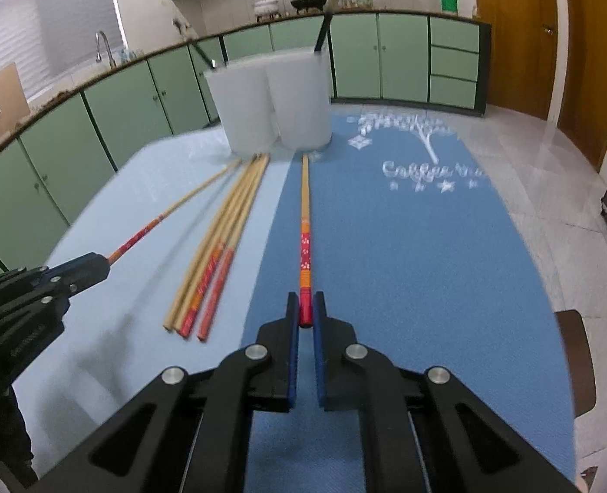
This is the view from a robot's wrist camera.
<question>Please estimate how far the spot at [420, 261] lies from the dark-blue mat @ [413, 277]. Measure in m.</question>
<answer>0.017 meters or so.</answer>
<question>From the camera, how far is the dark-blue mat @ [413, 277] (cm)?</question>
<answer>17.5 centimeters, roughly.</answer>
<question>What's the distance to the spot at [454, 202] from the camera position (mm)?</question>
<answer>It's about 219 millimeters away.</answer>
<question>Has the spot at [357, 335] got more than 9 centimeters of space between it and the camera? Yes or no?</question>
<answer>Yes.</answer>
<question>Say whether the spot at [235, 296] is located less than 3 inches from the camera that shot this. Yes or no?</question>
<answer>No.</answer>
